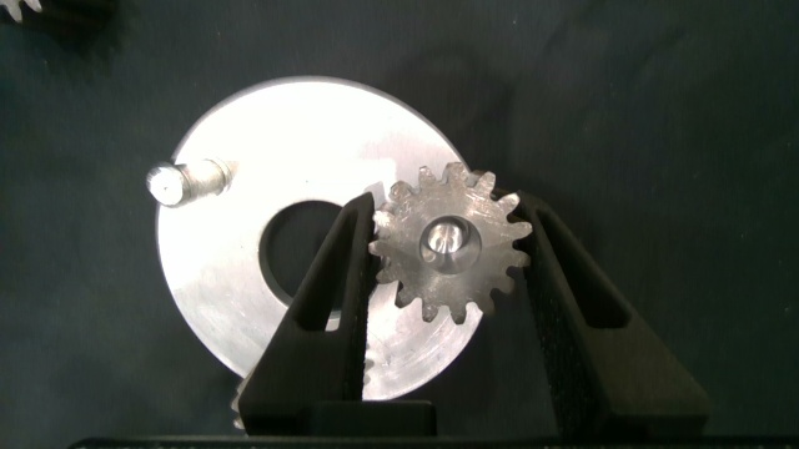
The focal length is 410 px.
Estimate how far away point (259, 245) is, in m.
0.164
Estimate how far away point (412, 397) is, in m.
0.182
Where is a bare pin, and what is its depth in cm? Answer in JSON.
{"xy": [187, 183], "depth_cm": 13.5}
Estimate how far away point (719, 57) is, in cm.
13.4
